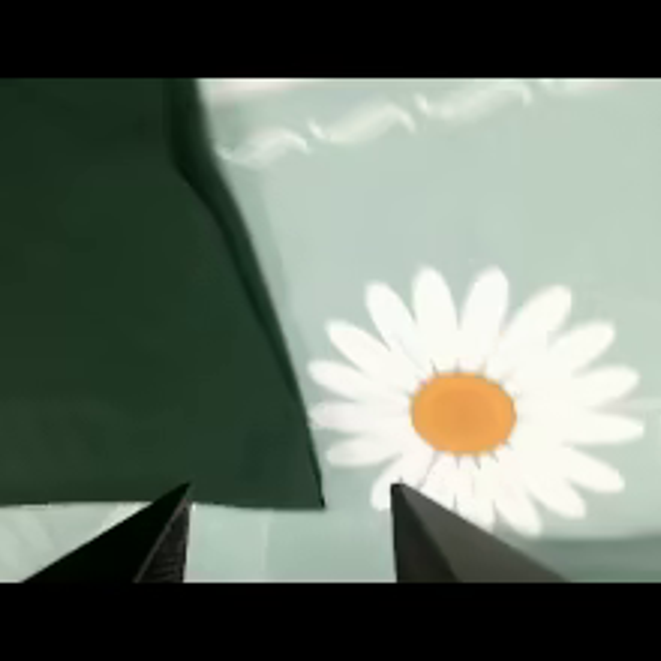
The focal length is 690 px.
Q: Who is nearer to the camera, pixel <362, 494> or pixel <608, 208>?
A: Pixel <608, 208>.
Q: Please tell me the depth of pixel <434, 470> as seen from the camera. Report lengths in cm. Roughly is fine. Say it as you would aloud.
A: Twenty-eight centimetres.
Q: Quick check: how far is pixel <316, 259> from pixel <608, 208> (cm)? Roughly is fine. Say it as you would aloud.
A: Ten centimetres.
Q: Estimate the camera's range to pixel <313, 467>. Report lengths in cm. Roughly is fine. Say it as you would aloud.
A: Thirty centimetres.
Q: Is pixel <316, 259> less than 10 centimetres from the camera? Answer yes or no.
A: No.
